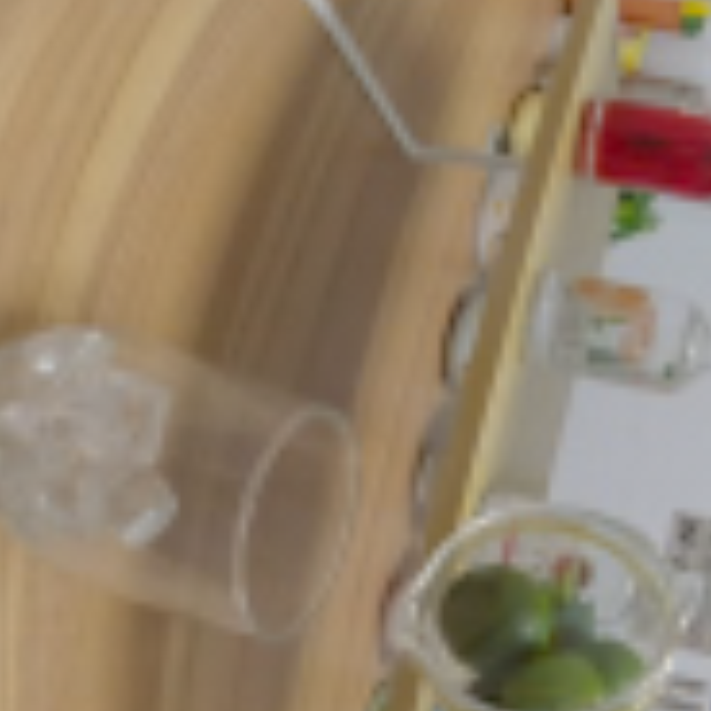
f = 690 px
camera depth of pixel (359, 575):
57cm
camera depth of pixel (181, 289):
31cm
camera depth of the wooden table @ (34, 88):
20cm
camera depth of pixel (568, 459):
196cm
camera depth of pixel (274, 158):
35cm
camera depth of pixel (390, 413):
57cm
